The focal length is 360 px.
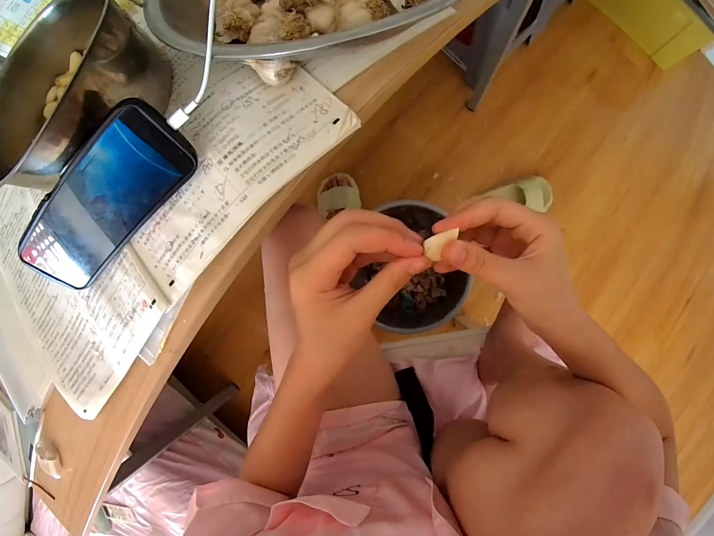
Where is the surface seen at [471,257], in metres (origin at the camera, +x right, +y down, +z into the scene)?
(0.070, -0.007, 0.210)

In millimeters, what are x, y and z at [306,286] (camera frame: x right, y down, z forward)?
(-31, 11, 216)

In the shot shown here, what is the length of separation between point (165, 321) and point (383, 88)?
0.254 meters

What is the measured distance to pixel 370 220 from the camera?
0.213 metres

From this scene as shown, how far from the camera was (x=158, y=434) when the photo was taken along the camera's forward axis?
0.631m

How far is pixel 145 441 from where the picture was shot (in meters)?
0.576

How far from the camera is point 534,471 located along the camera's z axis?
0.539ft

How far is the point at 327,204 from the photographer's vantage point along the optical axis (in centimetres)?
97.7

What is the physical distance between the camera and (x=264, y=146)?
240mm

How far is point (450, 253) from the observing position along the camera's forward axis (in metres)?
0.209

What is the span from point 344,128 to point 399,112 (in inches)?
34.45

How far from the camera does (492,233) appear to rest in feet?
0.818

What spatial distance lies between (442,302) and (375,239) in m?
0.600

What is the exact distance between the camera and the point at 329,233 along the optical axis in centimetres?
21.7

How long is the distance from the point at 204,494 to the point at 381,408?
27.8 cm

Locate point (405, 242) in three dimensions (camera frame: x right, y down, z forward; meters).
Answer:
(0.029, -0.015, 0.208)

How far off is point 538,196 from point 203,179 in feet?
2.967

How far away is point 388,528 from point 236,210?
0.269 m
